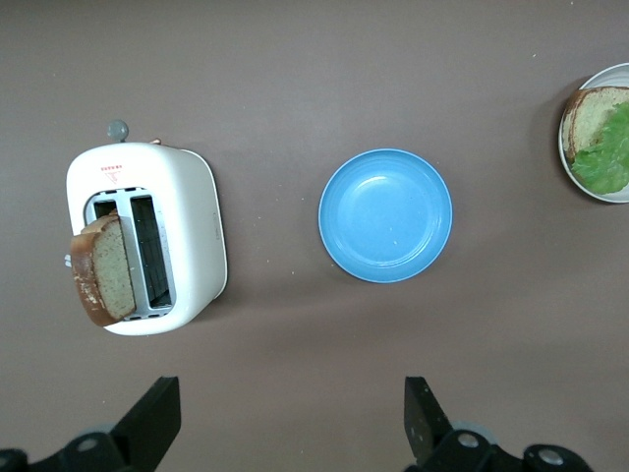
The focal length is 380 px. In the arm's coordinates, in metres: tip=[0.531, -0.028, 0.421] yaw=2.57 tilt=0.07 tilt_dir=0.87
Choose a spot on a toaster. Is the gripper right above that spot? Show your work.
Toaster: at (160, 187)
Where the gripper would land: (313, 235)
Offset right in the picture ≈ -0.165 m
Offset up in the picture ≈ 0.082 m
Picture right, in the arm's axes = (cos(yaw), sin(yaw)) = (cos(2.57), sin(2.57)) = (-0.841, 0.541)
Picture up, in the arm's axes = (-sin(yaw), cos(yaw)) = (-0.541, -0.841)
Move = offset right × picture right + offset up × picture up = -0.165 × (-0.841, 0.541) + 0.082 × (-0.541, -0.841) = (0.094, -0.158) m
Goal = tip + move = (0.531, -0.028) + (0.094, -0.158) = (0.625, -0.186) m
Distance to move = √(0.094² + (-0.158)²) = 0.184 m
Lined up (within 0.02 m)? 0.184 ≥ 0.02, so no
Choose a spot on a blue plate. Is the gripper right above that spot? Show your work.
Blue plate: at (385, 206)
Where the gripper would land: (313, 235)
Offset right in the picture ≈ 0.111 m
Offset up in the picture ≈ 0.042 m
Picture right, in the arm's axes = (cos(yaw), sin(yaw)) = (cos(2.57), sin(2.57)) = (-0.841, 0.541)
Picture up, in the arm's axes = (-sin(yaw), cos(yaw)) = (-0.541, -0.841)
Move = offset right × picture right + offset up × picture up = 0.111 × (-0.841, 0.541) + 0.042 × (-0.541, -0.841) = (-0.116, 0.025) m
Goal = tip + move = (0.531, -0.028) + (-0.116, 0.025) = (0.415, -0.003) m
Distance to move = √((-0.116)² + 0.025²) = 0.119 m
Lined up (within 0.02 m)? 0.119 ≥ 0.02, so no
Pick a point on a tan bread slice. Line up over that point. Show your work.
Tan bread slice: at (96, 250)
Where the gripper would land: (313, 235)
Offset right in the picture ≈ -0.208 m
Offset up in the picture ≈ 0.023 m (measured parallel to the ground, though from here the point appears below the landing spot)
Picture right, in the arm's axes = (cos(yaw), sin(yaw)) = (cos(2.57), sin(2.57)) = (-0.841, 0.541)
Picture up, in the arm's axes = (-sin(yaw), cos(yaw)) = (-0.541, -0.841)
Move = offset right × picture right + offset up × picture up = -0.208 × (-0.841, 0.541) + 0.023 × (-0.541, -0.841) = (0.162, -0.132) m
Goal = tip + move = (0.531, -0.028) + (0.162, -0.132) = (0.693, -0.160) m
Distance to move = √(0.162² + (-0.132)²) = 0.209 m
Lined up already (within 0.02 m)? 0.209 ≥ 0.02, so no
